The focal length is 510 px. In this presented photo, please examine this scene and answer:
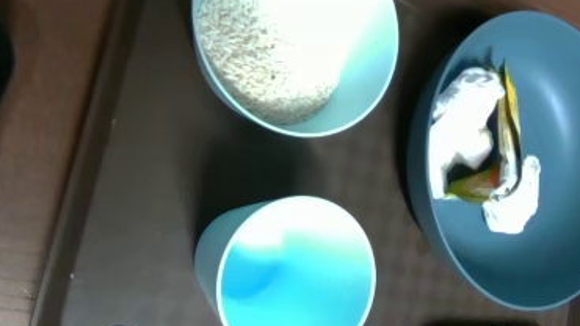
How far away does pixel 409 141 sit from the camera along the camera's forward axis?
1.087 feet

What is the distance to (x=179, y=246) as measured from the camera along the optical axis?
11.23 inches

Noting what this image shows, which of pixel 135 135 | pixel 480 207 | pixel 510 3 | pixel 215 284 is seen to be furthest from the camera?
pixel 510 3

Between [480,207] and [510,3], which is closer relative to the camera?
[480,207]

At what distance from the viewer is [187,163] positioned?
0.948ft

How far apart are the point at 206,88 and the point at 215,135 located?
2.7 centimetres

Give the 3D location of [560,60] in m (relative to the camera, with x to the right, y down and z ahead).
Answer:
(0.202, -0.077, 0.374)

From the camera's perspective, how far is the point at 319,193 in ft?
1.055

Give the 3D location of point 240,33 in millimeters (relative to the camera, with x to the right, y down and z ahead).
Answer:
(-27, -71, 285)

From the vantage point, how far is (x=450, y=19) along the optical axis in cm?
37.1

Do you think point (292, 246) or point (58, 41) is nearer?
point (58, 41)

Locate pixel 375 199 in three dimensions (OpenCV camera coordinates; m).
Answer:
(0.057, 0.025, 0.339)

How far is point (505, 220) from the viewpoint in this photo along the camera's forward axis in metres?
0.361

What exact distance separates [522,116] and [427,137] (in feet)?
0.456

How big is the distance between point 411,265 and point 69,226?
0.218 meters

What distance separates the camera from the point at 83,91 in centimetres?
27.0

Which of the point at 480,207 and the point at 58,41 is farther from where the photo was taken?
the point at 480,207

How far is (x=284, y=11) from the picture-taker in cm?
30.3

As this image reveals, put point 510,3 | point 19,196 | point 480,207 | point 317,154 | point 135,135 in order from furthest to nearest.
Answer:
point 510,3 → point 480,207 → point 317,154 → point 135,135 → point 19,196

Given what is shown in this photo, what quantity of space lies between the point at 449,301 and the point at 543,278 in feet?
0.236

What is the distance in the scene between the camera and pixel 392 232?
344mm

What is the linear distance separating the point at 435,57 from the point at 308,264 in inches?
7.15

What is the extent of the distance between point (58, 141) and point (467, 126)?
0.250 metres
